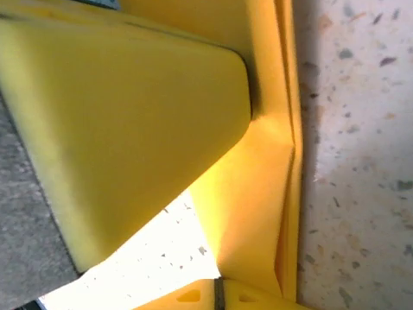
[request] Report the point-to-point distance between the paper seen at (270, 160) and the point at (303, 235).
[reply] Around 1.7 centimetres.
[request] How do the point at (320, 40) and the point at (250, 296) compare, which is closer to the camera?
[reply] The point at (320, 40).
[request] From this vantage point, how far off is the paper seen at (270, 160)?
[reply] Around 6.6 centimetres.
